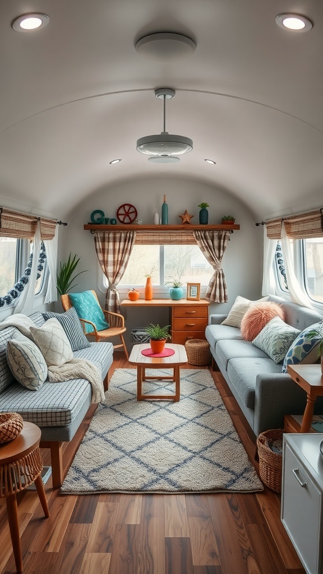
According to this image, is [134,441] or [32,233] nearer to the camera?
[134,441]

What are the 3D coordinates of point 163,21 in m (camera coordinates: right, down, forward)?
(0.01, -1.29, 2.12)

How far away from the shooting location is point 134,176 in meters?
6.09

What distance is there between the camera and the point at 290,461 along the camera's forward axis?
2.21 m

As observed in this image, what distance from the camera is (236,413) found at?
4.07 metres

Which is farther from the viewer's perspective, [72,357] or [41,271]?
[41,271]

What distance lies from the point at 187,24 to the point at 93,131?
1.74 meters

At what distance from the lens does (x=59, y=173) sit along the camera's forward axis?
442 cm

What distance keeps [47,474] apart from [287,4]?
9.88 feet

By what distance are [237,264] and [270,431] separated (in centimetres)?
363

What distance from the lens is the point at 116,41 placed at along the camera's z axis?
2289mm

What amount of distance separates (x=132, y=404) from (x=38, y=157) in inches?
95.4

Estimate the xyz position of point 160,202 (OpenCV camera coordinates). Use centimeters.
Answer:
(-2, -122, 628)

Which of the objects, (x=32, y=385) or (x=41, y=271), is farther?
(x=41, y=271)

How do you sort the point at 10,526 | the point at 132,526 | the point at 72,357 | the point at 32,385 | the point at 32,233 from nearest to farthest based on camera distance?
the point at 10,526 < the point at 132,526 < the point at 32,385 < the point at 72,357 < the point at 32,233

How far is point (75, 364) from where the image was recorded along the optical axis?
147 inches

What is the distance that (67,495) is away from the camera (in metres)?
2.76

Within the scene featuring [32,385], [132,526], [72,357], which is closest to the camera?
[132,526]

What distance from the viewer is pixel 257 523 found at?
248 centimetres

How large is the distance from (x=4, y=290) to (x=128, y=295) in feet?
6.76

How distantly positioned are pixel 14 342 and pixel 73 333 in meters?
1.38

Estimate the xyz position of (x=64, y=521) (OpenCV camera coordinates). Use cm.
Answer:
(-55, 133, 249)

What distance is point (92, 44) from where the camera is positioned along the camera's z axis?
2275 millimetres
